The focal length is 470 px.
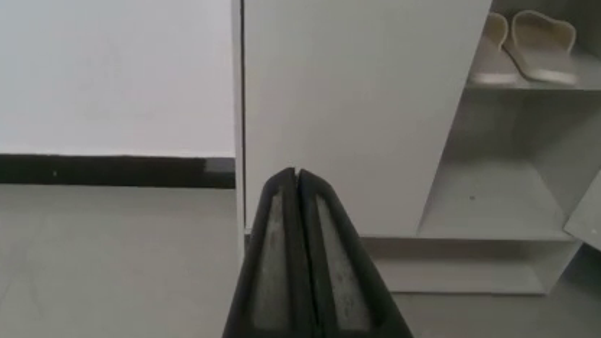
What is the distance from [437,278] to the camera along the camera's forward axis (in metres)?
0.732

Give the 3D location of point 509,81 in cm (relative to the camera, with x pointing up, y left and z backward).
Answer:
(9.4, -22.6, -55.2)

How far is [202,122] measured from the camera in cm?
79.2

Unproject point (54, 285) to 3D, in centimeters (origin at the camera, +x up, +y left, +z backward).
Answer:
(-17.4, 36.9, -67.3)

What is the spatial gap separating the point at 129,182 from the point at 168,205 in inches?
3.62

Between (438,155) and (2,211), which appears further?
(2,211)

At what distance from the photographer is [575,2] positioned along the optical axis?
0.691 meters

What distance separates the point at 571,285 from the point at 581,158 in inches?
9.04

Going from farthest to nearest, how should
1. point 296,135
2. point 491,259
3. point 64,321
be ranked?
1. point 491,259
2. point 64,321
3. point 296,135

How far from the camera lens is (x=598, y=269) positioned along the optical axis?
0.792m

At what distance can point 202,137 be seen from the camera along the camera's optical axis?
81.2 cm

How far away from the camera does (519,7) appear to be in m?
0.712

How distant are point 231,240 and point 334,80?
382mm

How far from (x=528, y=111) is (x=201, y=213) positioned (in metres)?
0.549

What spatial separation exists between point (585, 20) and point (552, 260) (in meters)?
0.323

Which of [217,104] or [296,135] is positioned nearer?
[296,135]

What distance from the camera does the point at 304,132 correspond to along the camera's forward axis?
0.515 metres

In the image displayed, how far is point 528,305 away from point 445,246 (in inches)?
5.64

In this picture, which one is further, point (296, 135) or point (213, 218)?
point (213, 218)

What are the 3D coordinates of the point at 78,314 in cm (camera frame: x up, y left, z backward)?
(-20.6, 31.5, -63.8)

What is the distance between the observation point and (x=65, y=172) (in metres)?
0.826

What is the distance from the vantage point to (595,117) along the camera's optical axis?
2.071 feet

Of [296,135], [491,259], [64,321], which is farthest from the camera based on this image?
[491,259]
